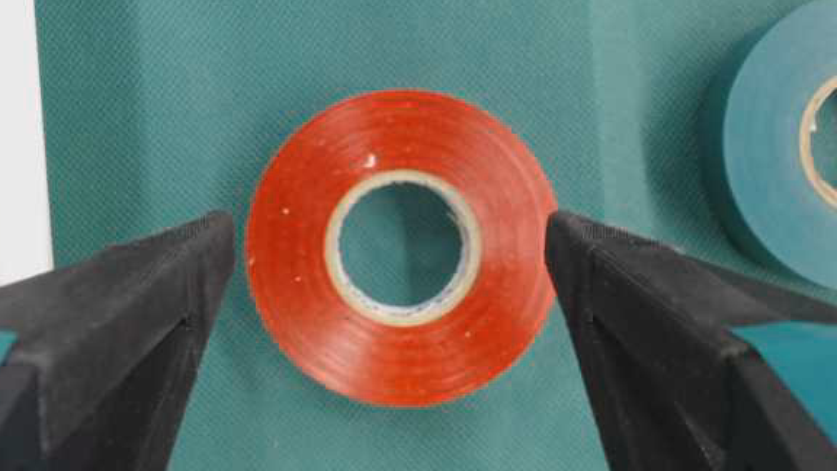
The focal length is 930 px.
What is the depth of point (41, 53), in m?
0.236
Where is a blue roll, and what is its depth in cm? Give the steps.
Location: (773, 202)
Edge pixels: (768, 31), (768, 263)
Span in the image = 263 − 31 = 232 px
True span ≈ 5.5 cm
Distance from the camera = focal length × true span ÷ span in the image = 930 × 5.5 ÷ 232 = 22.0 cm
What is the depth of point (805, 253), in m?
0.216
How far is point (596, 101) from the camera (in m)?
0.236
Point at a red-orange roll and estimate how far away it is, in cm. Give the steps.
Location: (427, 352)
Edge pixels: (395, 406), (405, 91)
Span in the image = √((405 − 395)² + (406 − 91)²) = 315 px
True span ≈ 7.4 cm
Distance from the camera = focal length × true span ÷ span in the image = 930 × 7.4 ÷ 315 = 21.8 cm
